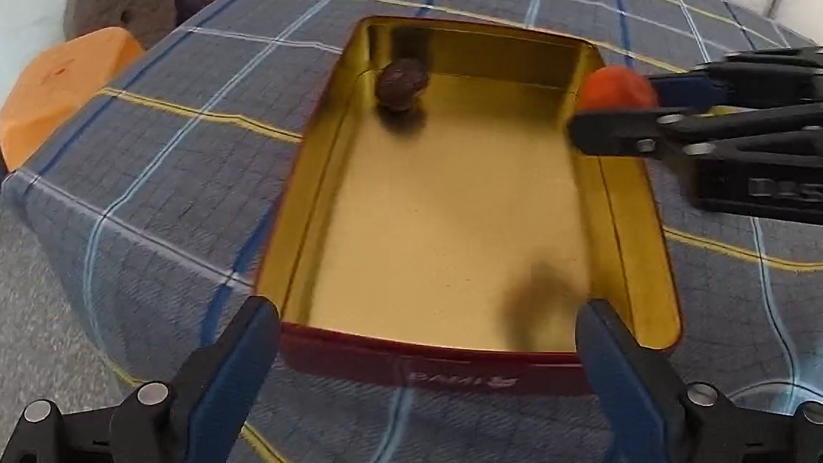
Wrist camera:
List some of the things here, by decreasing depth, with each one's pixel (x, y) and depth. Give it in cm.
1. dark brown ball: [398, 85], 29.4 cm
2. gold metal tray: [472, 220], 24.9 cm

